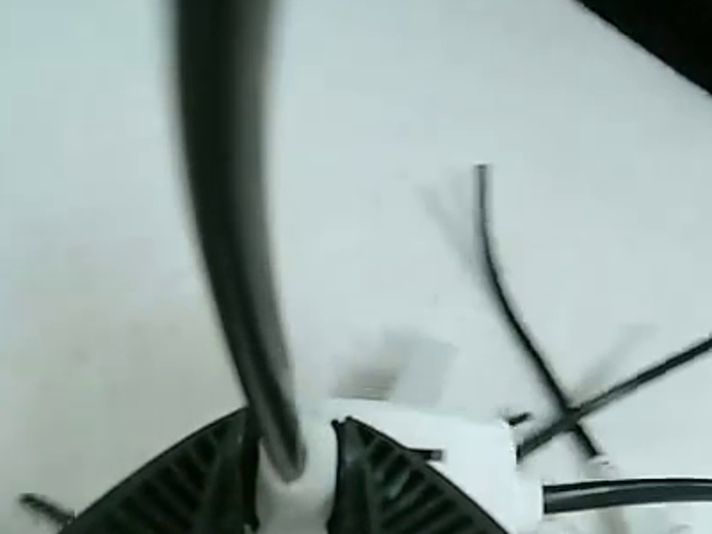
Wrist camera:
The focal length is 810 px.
* **the surface at (570, 0) distance from viewpoint:** 44.8 cm
* **distance camera to the surface at (107, 75):** 36.1 cm
* **closer to viewer the surface at (461, 226) vs the surface at (104, 428):** the surface at (104, 428)
* **the surface at (93, 123) or the surface at (431, 362) farther away:** the surface at (93, 123)
